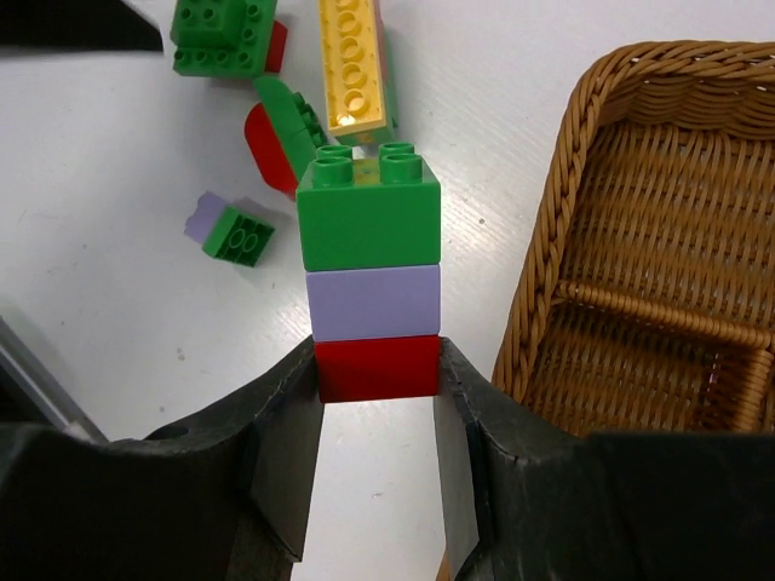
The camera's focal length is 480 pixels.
Towing the pale purple lego located at (369, 303) and the long yellow lego located at (356, 103) away from the lens together, is the pale purple lego located at (369, 303) the trailing one?
=> yes
If you convert top-origin pixel y to y-up coordinates using y' = height - y, which has the smaller y', the pale purple lego located at (369, 303) or the green lego located at (369, 212)?
=> the pale purple lego
Would a depth camera at this viewpoint give the pale purple lego located at (369, 303) a lesser depth reading than the long yellow lego located at (356, 103)?
=> yes
